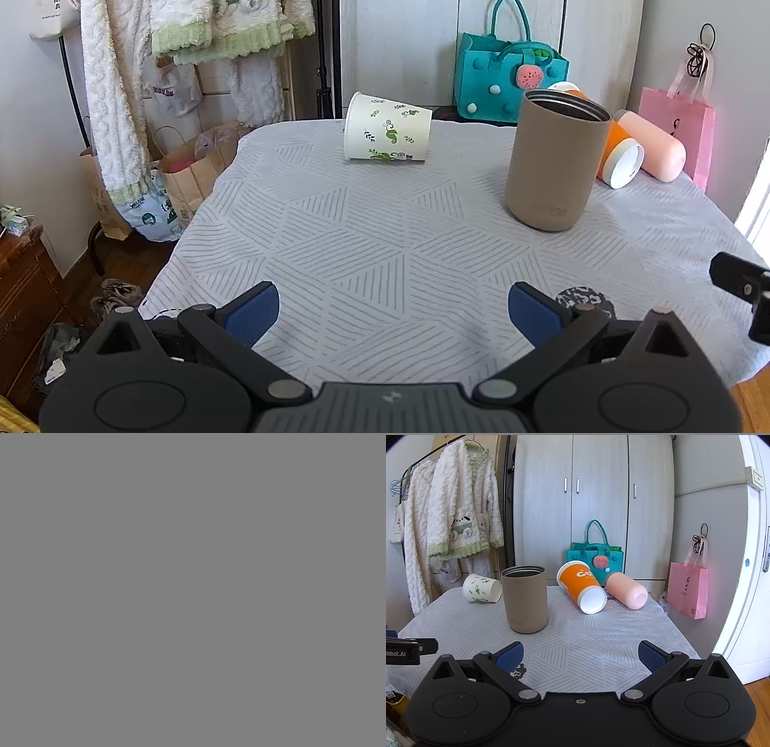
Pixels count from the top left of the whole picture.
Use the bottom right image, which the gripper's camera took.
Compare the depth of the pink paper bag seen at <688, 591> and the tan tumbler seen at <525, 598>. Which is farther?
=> The pink paper bag.
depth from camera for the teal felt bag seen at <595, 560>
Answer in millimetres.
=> 873 mm.
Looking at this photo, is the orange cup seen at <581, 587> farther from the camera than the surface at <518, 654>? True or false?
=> True.
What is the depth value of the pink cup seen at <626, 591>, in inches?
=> 15.0 in.
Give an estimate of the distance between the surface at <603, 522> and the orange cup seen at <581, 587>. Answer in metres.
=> 0.811 m.
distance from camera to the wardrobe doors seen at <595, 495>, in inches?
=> 36.8 in.
